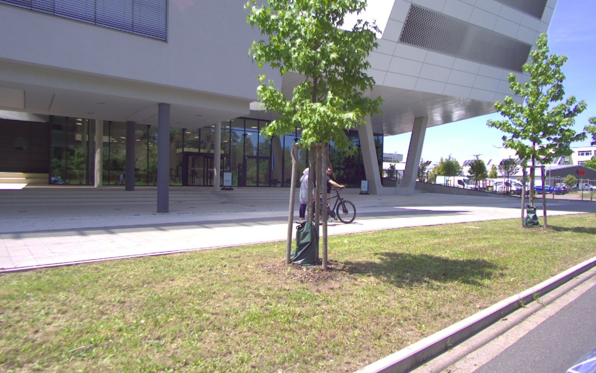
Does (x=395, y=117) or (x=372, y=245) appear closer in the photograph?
(x=372, y=245)

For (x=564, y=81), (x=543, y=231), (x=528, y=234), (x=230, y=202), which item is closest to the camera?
(x=528, y=234)

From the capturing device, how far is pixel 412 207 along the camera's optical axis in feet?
67.5

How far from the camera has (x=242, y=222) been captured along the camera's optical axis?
1142 centimetres

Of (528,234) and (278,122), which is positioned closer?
(278,122)

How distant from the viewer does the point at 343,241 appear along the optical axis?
319 inches

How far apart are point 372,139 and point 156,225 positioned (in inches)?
912

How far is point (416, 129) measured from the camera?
34390mm

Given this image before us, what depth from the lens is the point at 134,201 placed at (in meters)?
18.2

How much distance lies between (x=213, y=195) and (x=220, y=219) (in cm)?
974

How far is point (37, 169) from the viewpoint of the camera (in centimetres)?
2759

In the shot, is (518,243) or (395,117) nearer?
(518,243)

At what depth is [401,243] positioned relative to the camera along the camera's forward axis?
805 cm

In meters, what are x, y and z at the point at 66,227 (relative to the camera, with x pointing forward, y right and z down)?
(9.11, -5.78, 0.99)

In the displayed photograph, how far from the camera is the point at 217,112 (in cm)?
1634

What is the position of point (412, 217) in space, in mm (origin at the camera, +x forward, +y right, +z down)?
(14767, 4401, 1151)

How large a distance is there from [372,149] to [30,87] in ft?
77.6

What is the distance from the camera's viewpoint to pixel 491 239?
9146mm

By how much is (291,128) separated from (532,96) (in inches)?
349

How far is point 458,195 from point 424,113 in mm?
7637

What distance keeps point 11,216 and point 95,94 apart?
4.84 m

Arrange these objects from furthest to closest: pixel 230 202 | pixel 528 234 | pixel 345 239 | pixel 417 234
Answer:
pixel 230 202 > pixel 528 234 > pixel 417 234 > pixel 345 239

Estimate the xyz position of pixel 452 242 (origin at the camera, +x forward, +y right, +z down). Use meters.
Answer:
(8.65, 3.44, 1.19)
